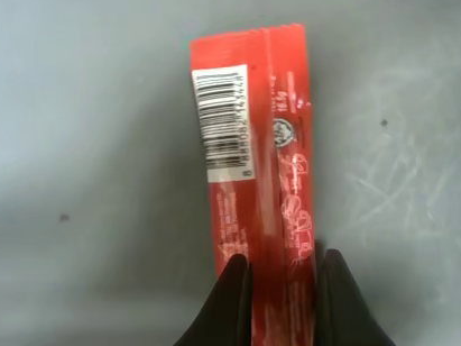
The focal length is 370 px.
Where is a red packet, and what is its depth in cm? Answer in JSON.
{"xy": [250, 69], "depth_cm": 9.3}
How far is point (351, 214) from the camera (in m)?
0.10
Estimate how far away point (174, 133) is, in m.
0.11
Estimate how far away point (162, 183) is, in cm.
11.4
